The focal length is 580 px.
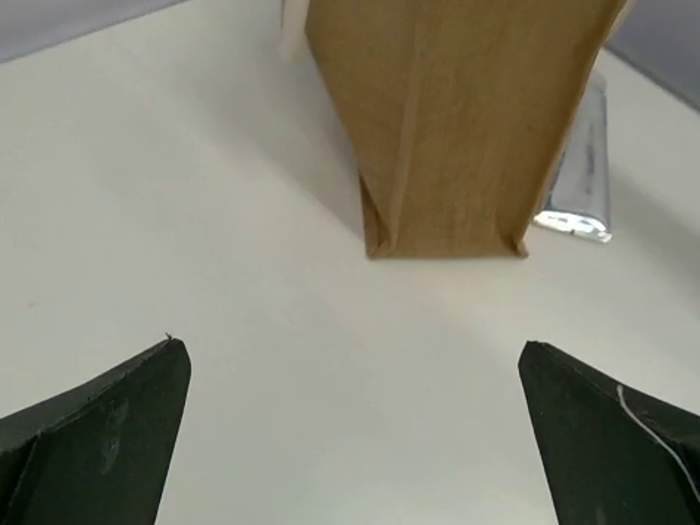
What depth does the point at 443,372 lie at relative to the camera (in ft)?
1.445

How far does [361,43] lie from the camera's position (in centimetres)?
40.5

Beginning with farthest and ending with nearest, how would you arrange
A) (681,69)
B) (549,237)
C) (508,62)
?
(681,69), (549,237), (508,62)

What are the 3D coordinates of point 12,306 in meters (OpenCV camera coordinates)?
(-0.252, 0.033, 0.431)

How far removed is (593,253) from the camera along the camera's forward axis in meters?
0.528

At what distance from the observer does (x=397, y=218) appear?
1.518 ft

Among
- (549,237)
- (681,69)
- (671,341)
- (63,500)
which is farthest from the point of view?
(681,69)

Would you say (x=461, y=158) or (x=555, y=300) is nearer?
(x=461, y=158)

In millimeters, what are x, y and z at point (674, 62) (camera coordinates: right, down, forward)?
(427, -263, 746)

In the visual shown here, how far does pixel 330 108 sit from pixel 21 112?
292 mm

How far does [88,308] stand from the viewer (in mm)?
437

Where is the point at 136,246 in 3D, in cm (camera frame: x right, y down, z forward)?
(-17.5, -1.3, 47.4)

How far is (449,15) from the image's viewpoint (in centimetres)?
35.6

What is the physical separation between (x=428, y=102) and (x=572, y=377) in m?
0.312

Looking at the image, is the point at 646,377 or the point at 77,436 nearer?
the point at 77,436

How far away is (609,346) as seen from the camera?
18.55 inches

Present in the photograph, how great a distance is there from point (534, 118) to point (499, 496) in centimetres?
27.3

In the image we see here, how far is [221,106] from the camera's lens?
579 millimetres

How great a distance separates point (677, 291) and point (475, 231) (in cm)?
20.1

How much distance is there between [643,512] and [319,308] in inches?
15.02

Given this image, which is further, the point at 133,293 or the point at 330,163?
the point at 330,163

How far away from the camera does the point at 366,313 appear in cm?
46.3

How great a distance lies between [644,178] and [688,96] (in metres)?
0.215
